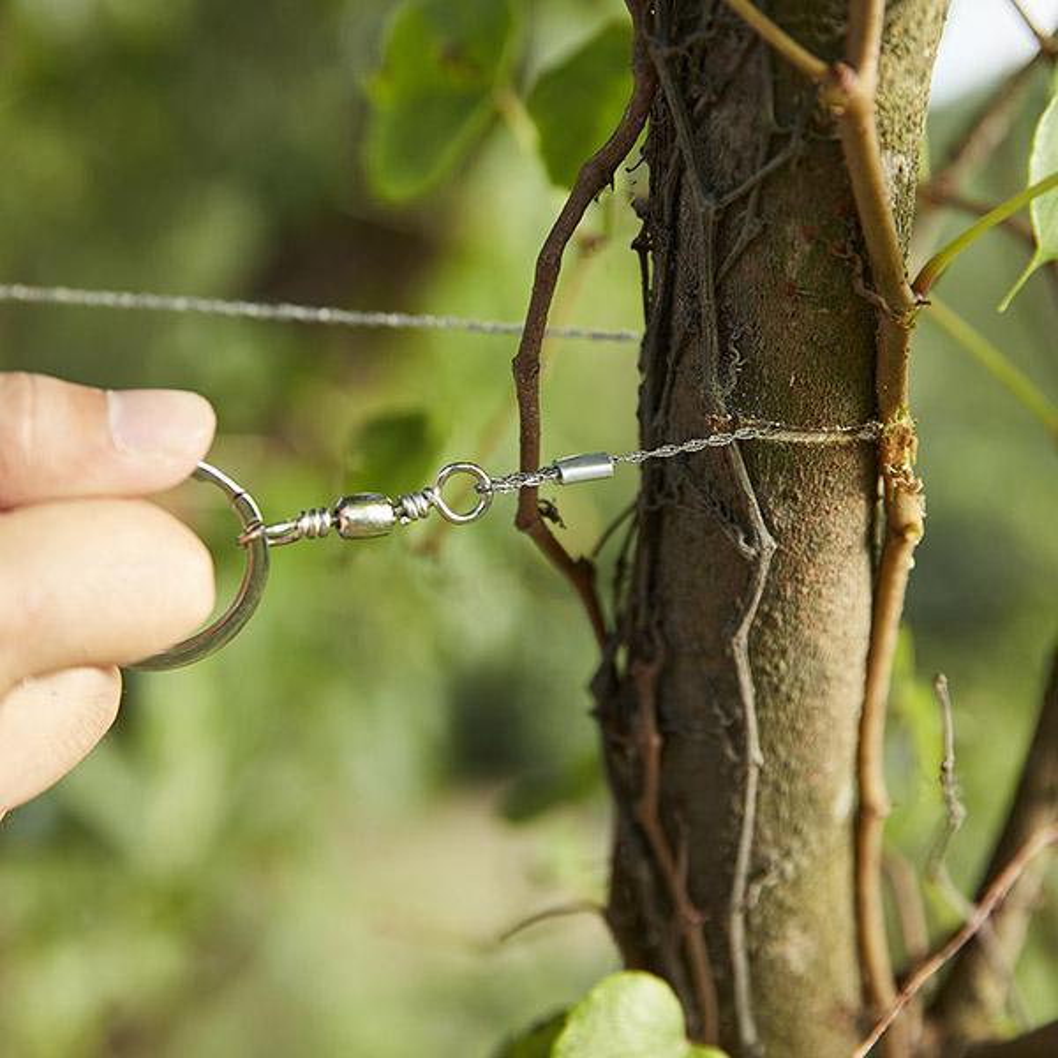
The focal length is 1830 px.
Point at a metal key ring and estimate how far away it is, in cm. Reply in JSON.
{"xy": [245, 588], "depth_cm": 22.0}
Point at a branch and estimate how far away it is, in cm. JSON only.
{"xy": [1009, 928], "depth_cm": 27.0}
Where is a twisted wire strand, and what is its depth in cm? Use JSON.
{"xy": [709, 441], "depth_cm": 20.4}
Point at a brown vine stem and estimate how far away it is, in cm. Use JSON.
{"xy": [894, 480], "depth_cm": 20.7}
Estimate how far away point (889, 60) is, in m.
0.19
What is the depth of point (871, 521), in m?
0.21
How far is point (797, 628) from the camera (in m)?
0.22
